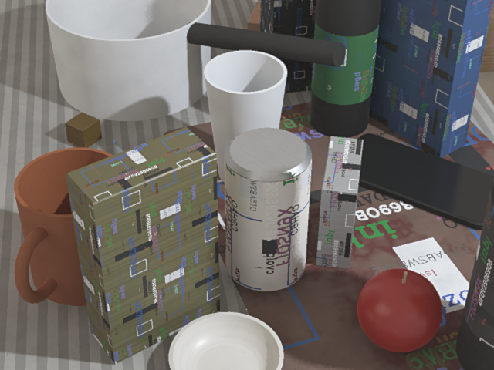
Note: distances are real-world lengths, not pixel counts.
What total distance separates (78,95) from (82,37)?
0.077m

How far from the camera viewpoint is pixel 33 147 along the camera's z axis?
867mm

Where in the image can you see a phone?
[424, 180]

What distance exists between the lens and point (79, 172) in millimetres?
582

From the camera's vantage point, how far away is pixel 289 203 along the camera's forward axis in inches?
25.78

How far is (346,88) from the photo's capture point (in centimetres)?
84.3

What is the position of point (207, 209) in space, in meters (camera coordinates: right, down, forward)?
(-0.028, 0.017, 0.624)

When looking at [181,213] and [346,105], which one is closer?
[181,213]

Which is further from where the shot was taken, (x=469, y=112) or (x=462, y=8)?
(x=469, y=112)

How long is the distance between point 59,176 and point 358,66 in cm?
30.0

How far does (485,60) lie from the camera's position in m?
2.379

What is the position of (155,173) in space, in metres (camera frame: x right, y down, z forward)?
(-0.060, -0.007, 0.580)

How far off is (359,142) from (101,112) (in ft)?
0.977

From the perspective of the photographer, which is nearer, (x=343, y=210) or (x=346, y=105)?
(x=343, y=210)

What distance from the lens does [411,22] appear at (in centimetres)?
80.9

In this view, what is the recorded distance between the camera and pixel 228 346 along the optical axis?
0.663 meters

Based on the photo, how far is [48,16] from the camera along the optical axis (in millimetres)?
879

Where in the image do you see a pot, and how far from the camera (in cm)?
(153, 62), 86.3 cm

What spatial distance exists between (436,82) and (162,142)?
31.9 centimetres
